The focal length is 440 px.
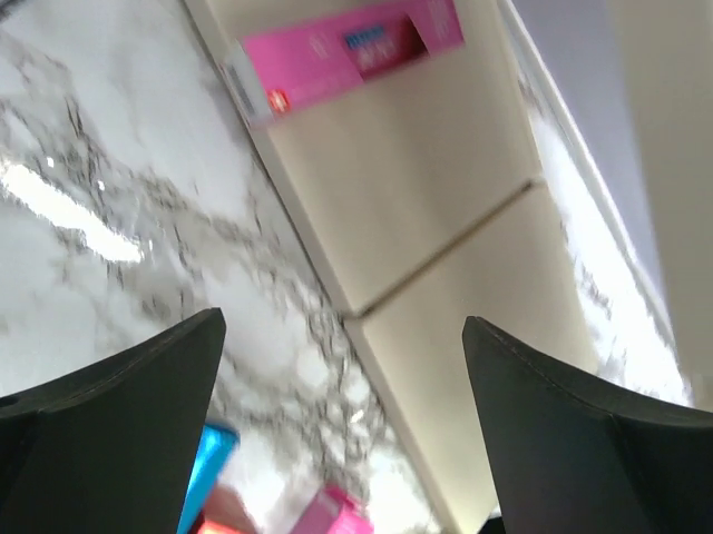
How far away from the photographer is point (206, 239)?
0.855ft

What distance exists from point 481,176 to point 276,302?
7.76 inches

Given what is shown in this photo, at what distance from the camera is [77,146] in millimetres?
222

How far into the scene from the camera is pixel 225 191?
0.27 meters

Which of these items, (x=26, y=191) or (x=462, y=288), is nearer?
(x=26, y=191)

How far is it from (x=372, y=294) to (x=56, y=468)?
23.6 centimetres

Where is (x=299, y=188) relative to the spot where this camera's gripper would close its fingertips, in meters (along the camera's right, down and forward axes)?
(-0.030, -0.069, 0.114)

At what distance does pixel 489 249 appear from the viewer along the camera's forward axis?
0.37 meters

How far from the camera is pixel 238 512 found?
27.3cm

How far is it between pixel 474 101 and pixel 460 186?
70 millimetres

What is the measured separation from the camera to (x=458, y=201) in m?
0.34

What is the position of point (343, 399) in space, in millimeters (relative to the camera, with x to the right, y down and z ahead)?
(-12, 94, 322)

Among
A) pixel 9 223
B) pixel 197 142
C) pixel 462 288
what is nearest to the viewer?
pixel 9 223

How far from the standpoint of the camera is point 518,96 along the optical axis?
1.253 feet

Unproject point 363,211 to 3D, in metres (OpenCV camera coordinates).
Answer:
(0.003, -0.040, 0.292)

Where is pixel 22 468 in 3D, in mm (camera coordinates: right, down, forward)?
(-50, 29, 64)

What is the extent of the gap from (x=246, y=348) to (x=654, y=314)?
1.991 ft

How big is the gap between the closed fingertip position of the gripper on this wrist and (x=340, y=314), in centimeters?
16.4

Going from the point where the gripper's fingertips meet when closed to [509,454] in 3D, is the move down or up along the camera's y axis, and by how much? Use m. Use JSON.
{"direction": "down", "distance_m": 0.025}

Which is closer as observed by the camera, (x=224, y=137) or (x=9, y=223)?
(x=9, y=223)

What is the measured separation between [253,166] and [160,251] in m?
0.08

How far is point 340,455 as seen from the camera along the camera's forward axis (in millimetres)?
322

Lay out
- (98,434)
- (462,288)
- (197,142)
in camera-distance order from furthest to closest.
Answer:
(462,288) > (197,142) > (98,434)

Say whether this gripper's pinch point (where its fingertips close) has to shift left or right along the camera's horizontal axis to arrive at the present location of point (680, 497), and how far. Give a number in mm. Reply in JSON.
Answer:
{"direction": "right", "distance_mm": 45}

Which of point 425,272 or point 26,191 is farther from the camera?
point 425,272

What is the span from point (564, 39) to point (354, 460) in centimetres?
44.5

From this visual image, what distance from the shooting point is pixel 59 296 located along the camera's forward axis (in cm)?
22.0
